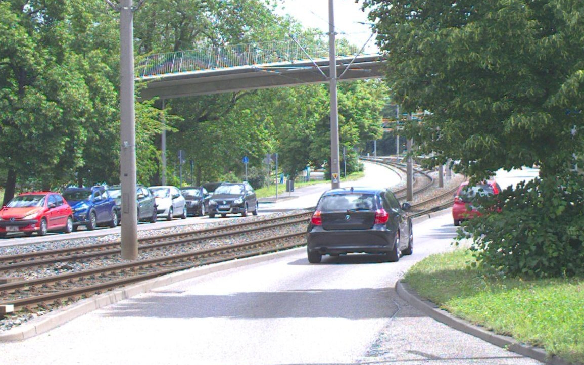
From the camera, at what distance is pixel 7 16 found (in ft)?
216

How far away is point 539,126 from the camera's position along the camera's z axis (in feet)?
70.1

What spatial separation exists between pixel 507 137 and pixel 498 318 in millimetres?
4858

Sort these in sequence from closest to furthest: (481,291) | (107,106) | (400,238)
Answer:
(481,291) → (400,238) → (107,106)

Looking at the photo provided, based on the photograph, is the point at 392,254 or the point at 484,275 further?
the point at 392,254

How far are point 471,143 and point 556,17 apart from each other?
76.8 inches

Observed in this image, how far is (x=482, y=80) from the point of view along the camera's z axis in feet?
71.2

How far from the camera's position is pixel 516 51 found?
21.4m

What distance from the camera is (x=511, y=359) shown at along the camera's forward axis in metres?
15.2

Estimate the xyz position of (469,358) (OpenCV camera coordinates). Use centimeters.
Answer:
(157, 155, 1528)

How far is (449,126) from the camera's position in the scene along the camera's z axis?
2220cm

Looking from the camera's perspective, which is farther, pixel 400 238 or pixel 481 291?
pixel 400 238

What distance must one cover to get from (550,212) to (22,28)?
4423 centimetres

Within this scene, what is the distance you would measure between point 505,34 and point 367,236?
34.4 feet

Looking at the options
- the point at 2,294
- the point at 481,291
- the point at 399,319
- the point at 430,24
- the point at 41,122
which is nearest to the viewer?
the point at 399,319

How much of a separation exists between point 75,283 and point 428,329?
12491mm

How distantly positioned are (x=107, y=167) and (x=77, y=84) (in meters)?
12.3

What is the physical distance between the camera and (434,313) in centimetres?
2041

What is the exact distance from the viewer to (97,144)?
6773 cm

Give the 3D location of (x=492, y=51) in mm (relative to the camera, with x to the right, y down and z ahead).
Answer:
(2473, -1596, 21284)

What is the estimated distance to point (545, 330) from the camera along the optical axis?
15.9 meters

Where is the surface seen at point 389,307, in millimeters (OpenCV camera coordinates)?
(1219, 1540, 21499)

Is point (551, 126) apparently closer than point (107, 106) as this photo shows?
Yes
